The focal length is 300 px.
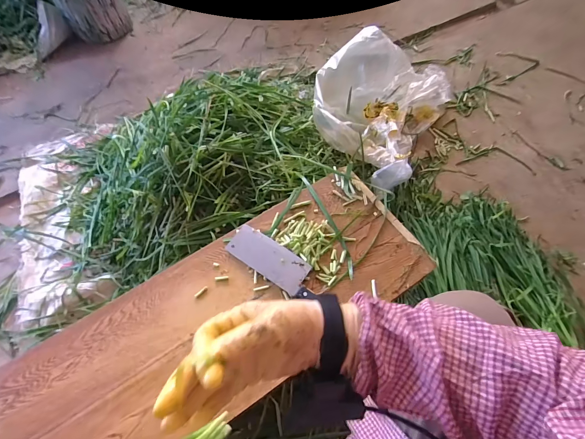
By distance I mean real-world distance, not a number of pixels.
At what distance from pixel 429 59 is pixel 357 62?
477 mm

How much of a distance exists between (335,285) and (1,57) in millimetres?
1853

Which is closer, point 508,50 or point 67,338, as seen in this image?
point 67,338

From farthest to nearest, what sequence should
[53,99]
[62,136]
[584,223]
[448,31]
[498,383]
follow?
[448,31]
[53,99]
[62,136]
[584,223]
[498,383]

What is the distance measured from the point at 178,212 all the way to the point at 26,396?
1.389 ft

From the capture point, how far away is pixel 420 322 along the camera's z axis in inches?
11.11

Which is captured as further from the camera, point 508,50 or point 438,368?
point 508,50

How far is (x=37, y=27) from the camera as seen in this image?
4.692ft

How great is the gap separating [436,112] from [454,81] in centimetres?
22.3

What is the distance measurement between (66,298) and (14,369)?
304 mm

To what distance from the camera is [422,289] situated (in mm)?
744

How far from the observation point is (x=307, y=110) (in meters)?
1.12

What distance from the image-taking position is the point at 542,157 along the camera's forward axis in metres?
1.09

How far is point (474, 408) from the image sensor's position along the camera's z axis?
253mm

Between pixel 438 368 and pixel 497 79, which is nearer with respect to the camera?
pixel 438 368

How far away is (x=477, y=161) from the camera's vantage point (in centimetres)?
107.4

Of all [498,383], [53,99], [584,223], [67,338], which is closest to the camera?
[498,383]

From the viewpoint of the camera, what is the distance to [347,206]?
67.4 cm

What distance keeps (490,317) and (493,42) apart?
1.56 m

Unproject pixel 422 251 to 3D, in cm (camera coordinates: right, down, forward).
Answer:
(26.8, 6.6, 62.3)

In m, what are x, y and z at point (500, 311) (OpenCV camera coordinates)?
(0.245, 0.108, 0.356)

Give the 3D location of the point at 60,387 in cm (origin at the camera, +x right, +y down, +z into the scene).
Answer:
(-40.5, 29.3, 52.6)

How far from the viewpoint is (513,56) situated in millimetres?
1341
